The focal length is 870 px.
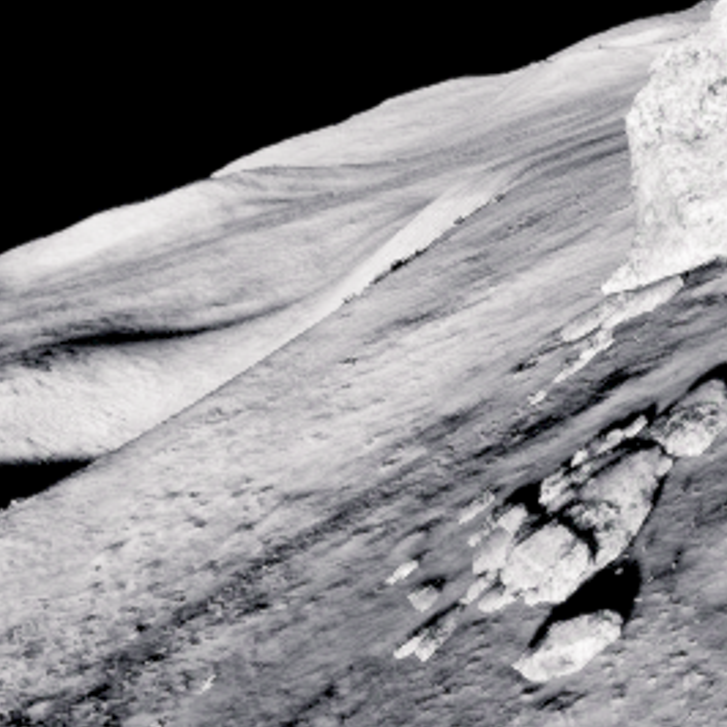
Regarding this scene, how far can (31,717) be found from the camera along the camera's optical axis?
24682 mm

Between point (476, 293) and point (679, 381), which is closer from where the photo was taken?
point (679, 381)

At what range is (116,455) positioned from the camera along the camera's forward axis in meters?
49.1

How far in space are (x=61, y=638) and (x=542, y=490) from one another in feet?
71.1

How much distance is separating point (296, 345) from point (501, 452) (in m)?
30.8

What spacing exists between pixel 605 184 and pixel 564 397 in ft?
88.6

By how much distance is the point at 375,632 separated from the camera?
14.5 metres

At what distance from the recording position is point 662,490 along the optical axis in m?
12.3

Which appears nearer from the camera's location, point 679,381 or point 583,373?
point 679,381

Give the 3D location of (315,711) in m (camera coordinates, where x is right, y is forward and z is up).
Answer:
(-0.65, 13.30, -5.11)

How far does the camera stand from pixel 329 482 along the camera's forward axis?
27336 mm

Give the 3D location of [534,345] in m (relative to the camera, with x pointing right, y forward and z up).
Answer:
(5.18, 25.86, 0.55)

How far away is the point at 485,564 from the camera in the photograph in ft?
44.1

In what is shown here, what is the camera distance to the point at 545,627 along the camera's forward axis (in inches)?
423

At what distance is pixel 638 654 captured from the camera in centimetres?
898

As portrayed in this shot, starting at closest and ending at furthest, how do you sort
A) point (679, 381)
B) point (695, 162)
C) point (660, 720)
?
1. point (660, 720)
2. point (679, 381)
3. point (695, 162)

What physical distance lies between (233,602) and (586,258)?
1792cm

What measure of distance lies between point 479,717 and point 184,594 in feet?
59.1

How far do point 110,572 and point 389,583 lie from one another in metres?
20.5

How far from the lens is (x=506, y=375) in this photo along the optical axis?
2498cm

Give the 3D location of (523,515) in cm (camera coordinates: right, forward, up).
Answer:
(255, 1370, -235)

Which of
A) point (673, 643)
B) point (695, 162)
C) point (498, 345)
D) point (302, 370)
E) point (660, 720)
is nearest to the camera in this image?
point (660, 720)

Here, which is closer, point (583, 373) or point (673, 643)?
point (673, 643)
